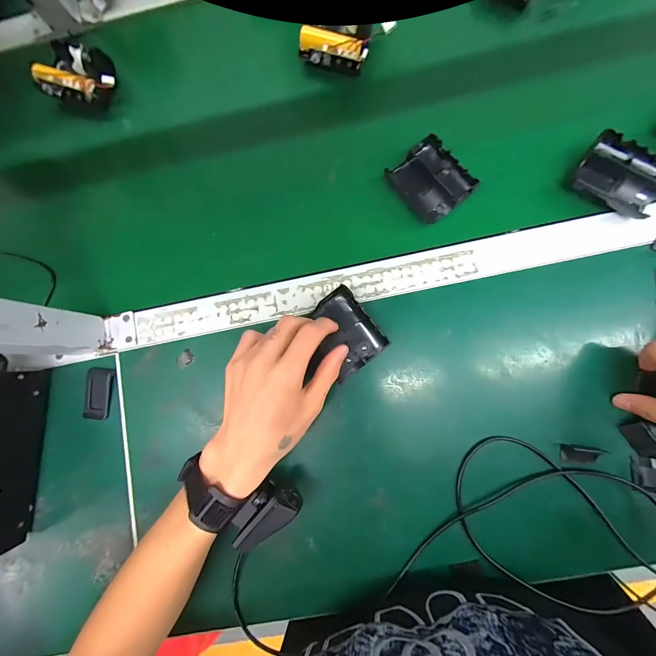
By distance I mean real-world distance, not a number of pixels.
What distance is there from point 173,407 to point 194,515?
132 millimetres

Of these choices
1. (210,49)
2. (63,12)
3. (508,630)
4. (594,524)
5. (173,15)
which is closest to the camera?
(508,630)

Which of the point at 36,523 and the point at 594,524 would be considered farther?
the point at 36,523

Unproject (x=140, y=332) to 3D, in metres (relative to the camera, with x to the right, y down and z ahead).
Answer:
(-0.217, 0.005, 0.332)

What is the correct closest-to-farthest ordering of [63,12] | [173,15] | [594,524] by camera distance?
[594,524] → [63,12] → [173,15]

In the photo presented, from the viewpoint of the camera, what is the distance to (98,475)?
0.31 m

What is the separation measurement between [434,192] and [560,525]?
354mm

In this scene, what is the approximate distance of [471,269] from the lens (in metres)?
0.31

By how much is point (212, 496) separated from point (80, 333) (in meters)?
0.22

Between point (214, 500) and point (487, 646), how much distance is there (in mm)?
215

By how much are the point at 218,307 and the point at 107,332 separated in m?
0.13

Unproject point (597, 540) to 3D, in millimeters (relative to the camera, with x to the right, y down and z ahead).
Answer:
(252, 199, 268)

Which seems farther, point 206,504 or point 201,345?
point 201,345

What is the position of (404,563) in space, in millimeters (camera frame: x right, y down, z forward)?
(75, 231, 281)

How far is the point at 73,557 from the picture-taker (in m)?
0.31

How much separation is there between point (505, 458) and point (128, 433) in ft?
1.33

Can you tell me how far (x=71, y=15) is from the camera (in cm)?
37.2

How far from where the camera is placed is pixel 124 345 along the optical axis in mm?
327

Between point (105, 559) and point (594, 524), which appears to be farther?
point (105, 559)

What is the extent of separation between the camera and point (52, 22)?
0.37m

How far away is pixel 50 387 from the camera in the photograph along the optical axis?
32.8 centimetres

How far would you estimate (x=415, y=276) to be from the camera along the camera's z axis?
0.31m

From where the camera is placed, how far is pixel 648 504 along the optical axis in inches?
10.52
